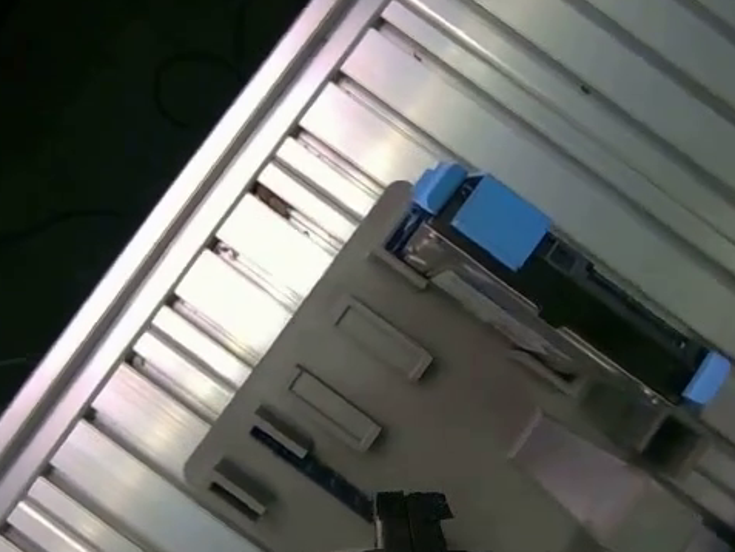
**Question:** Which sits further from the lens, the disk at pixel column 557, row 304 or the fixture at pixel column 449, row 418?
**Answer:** The more distant is the fixture.

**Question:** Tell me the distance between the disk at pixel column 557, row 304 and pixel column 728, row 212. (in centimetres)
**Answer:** Looks like 22.3 cm.

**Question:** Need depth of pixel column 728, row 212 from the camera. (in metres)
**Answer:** Around 0.353 m.

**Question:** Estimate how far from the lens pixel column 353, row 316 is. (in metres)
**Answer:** Around 0.332 m.

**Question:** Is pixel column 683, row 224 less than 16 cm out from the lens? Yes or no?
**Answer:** No

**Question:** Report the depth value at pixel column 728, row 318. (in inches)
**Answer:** About 13.8 in from the camera.

